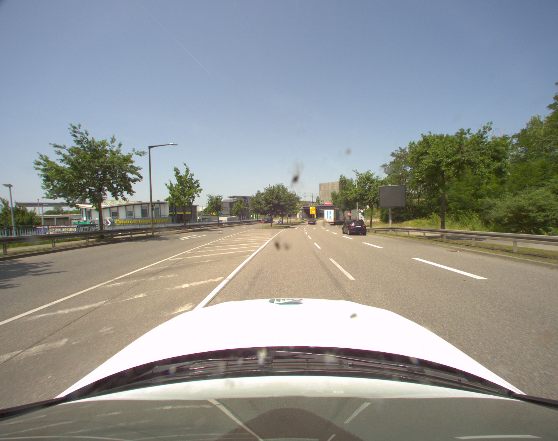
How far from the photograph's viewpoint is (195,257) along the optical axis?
344 inches

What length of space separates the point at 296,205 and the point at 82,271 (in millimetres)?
54999

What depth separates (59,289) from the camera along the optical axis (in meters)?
4.82

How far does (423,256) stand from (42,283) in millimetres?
12290

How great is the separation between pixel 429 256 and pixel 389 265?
2.91m

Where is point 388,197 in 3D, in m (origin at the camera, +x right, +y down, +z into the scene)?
(10.50, -2.10, 20.82)

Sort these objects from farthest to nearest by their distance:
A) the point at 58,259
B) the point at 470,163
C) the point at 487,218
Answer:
1. the point at 487,218
2. the point at 470,163
3. the point at 58,259

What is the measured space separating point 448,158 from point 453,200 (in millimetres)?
15898

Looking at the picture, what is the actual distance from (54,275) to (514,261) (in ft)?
48.8

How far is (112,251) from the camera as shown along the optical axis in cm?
1063

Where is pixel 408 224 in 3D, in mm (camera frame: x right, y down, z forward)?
(19209, 730, 31892)

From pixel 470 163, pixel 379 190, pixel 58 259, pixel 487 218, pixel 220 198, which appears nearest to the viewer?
pixel 58 259

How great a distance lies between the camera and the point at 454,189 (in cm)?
2253

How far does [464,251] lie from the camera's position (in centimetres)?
977

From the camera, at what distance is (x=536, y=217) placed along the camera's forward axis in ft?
39.5

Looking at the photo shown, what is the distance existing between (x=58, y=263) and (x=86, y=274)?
10.0 feet

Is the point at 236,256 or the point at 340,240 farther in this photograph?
the point at 340,240

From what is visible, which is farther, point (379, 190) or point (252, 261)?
point (379, 190)

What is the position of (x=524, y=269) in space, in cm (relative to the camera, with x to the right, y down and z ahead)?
(711, 147, 615)

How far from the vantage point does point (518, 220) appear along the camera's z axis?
13.8m

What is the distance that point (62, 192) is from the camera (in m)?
12.6

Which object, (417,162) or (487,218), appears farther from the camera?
(487,218)

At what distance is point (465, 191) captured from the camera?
850 inches
